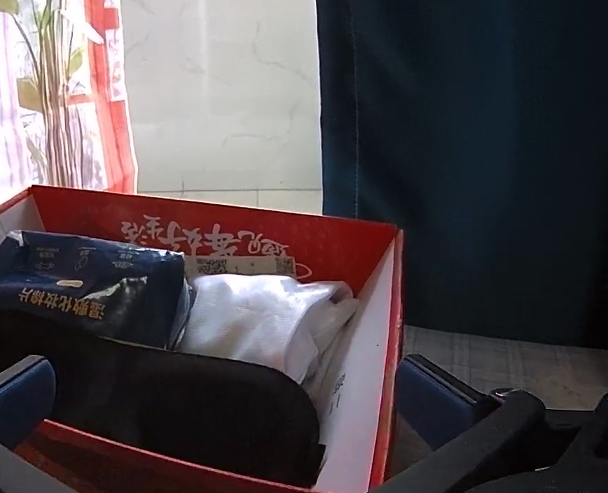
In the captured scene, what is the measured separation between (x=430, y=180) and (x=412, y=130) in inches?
1.83

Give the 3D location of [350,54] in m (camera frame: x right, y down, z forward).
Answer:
(0.042, -0.159, 0.417)

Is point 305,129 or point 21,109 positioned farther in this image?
point 305,129

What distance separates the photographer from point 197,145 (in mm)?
2047

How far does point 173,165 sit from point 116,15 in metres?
1.174

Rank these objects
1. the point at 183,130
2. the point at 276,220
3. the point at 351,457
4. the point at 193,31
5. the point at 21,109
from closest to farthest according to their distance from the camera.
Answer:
1. the point at 351,457
2. the point at 276,220
3. the point at 21,109
4. the point at 193,31
5. the point at 183,130

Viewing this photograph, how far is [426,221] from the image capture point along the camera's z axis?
0.465 metres

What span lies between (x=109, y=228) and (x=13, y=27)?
52.7 centimetres

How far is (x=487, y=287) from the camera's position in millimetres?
465

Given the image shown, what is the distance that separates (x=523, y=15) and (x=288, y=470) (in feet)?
1.124

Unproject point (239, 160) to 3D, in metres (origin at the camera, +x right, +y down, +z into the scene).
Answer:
(-0.258, -0.347, 2.082)

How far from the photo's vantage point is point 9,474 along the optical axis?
0.191 feet

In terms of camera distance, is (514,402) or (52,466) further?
(52,466)

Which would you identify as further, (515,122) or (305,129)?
(305,129)

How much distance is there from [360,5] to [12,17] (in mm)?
590

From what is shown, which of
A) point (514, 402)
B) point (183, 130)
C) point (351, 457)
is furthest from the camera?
point (183, 130)

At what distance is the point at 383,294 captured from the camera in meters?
0.310

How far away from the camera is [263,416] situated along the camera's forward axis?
24.6 centimetres

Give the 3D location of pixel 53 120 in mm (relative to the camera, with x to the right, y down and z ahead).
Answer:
(-430, -221, 818)

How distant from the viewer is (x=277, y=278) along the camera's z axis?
0.328m

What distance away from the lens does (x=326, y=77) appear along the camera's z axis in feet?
1.406

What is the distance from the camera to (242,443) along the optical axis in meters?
0.236

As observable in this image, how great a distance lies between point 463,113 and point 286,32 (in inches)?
64.47
